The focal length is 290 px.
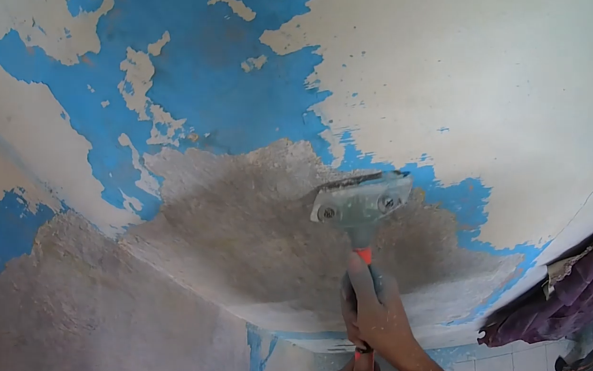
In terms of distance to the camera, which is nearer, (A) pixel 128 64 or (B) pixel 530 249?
(A) pixel 128 64

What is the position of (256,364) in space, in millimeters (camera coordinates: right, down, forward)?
(-152, 641, 907)

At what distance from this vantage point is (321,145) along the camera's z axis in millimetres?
252

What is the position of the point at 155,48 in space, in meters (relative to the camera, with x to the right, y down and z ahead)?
(-0.100, -0.102, 0.176)

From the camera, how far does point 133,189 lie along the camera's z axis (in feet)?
1.053

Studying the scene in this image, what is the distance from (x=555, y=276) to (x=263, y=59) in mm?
617

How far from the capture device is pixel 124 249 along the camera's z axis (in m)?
0.465

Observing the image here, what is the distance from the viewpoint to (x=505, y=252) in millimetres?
388

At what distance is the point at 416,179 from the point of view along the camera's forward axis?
27.7 centimetres

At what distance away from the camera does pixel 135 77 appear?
0.641 ft

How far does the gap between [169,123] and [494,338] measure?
104.9 cm

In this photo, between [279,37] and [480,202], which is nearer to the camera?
[279,37]

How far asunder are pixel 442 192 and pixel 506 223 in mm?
138

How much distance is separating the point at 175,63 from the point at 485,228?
15.97 inches

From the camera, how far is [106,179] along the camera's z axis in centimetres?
30.4

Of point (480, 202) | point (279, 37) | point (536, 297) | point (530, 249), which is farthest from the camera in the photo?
point (536, 297)

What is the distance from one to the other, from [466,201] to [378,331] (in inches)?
7.01

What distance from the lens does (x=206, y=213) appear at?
36.0 cm

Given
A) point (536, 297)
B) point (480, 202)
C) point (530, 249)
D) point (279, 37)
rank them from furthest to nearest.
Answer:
point (536, 297) → point (530, 249) → point (480, 202) → point (279, 37)

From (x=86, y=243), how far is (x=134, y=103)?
308 millimetres

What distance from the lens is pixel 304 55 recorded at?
0.185 metres

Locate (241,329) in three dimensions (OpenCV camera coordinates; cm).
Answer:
(-18.5, 46.4, 85.8)

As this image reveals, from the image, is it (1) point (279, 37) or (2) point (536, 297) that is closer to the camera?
(1) point (279, 37)
